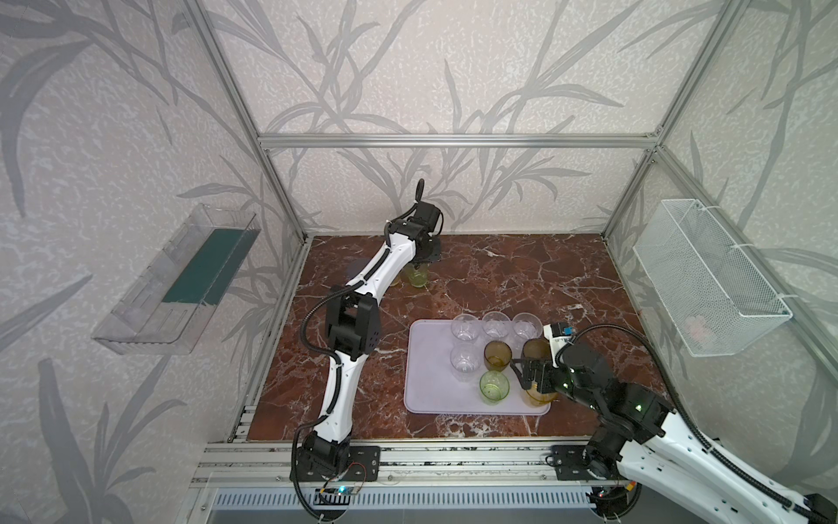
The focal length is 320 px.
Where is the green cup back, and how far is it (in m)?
(494, 385), 0.865 m
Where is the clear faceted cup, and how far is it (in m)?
(528, 325), 0.940 m
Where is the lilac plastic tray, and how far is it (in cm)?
(444, 368), 90.0 cm
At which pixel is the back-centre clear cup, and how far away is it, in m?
(496, 325), 0.940 m
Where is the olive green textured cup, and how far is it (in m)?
(496, 356), 0.906 m
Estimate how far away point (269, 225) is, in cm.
107.9
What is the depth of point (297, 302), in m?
1.04
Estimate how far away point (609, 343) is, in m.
0.96
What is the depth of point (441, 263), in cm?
115.4
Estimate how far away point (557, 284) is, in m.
1.09
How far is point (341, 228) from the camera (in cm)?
126.5
